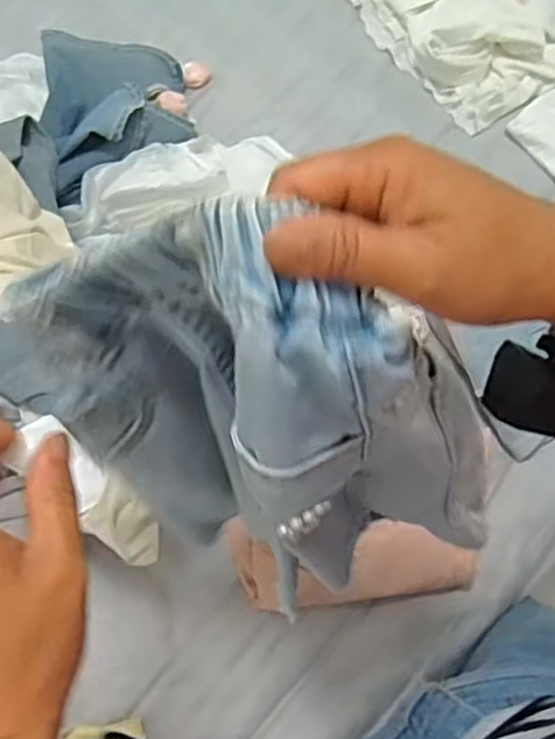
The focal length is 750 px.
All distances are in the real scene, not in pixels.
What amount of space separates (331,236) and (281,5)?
0.83m

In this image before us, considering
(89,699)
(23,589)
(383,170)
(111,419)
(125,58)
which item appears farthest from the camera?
(125,58)

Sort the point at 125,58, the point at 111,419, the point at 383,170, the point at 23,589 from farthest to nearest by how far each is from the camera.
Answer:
the point at 125,58
the point at 111,419
the point at 23,589
the point at 383,170

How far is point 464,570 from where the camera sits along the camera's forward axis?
0.75 meters

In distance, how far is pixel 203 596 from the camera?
2.470 ft

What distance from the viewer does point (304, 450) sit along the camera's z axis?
0.30 metres

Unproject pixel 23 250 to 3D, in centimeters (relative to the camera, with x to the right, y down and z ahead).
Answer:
(-22.6, -10.6, 65.4)

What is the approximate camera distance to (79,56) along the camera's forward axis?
0.89 metres

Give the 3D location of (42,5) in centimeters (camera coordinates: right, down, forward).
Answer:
(-31.2, -48.5, 95.7)

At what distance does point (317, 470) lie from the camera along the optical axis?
31.4cm

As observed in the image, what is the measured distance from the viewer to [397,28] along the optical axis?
948mm

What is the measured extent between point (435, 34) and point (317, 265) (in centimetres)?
75.7

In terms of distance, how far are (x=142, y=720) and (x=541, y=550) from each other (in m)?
0.43

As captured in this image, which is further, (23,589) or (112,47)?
(112,47)

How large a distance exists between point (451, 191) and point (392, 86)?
754 mm

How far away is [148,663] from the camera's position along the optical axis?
73.6 cm

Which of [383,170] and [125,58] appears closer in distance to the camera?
[383,170]

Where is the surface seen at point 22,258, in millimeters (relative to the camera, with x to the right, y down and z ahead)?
(-224, -98, 647)

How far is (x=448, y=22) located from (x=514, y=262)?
2.595ft

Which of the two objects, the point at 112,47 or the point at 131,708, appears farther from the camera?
the point at 112,47

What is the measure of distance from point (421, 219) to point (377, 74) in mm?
771

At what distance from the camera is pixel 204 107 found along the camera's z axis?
918mm

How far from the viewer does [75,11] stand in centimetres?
95.8
